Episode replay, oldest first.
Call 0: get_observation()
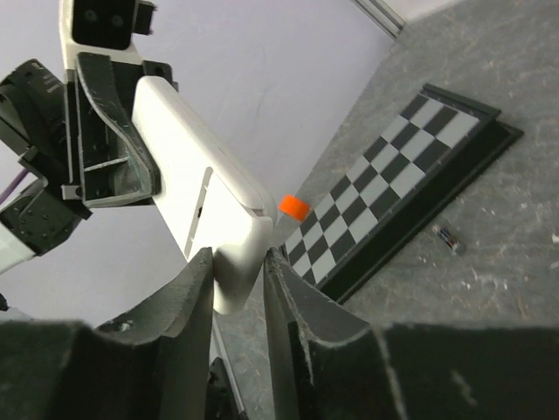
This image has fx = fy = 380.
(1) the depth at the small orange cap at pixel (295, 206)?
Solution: 67.9 cm
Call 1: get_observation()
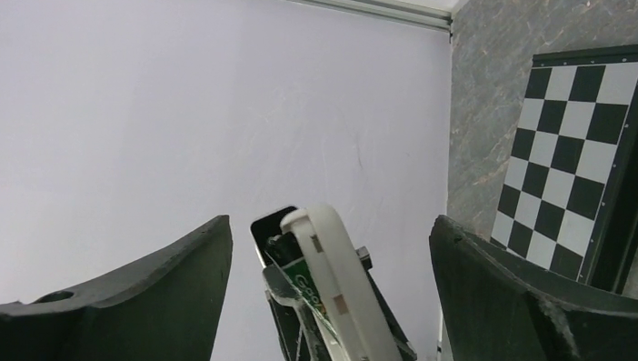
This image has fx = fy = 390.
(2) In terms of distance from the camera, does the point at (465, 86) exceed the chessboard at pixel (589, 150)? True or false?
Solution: true
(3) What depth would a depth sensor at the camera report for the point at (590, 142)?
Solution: 36.0 cm
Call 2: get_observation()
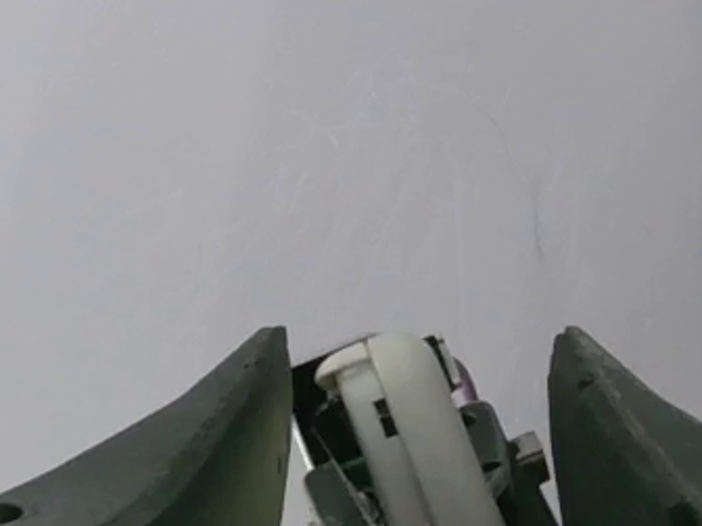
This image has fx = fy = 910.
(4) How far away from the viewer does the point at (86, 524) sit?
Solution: 7.4 cm
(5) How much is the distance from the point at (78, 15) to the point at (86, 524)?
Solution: 72.6 cm
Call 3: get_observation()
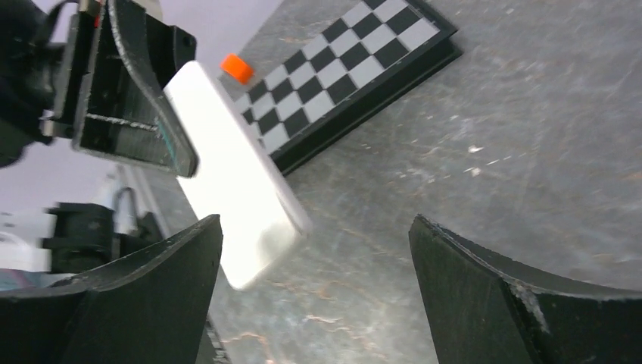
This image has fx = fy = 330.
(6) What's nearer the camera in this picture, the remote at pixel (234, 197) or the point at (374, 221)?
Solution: the remote at pixel (234, 197)
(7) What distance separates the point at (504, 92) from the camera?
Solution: 33.5 cm
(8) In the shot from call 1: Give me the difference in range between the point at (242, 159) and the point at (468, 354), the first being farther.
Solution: 60.7 cm
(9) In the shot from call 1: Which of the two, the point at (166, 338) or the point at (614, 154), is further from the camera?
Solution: the point at (614, 154)
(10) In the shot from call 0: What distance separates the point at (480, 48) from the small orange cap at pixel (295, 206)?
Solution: 35.2 cm
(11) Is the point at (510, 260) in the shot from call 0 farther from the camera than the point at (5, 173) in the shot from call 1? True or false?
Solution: false
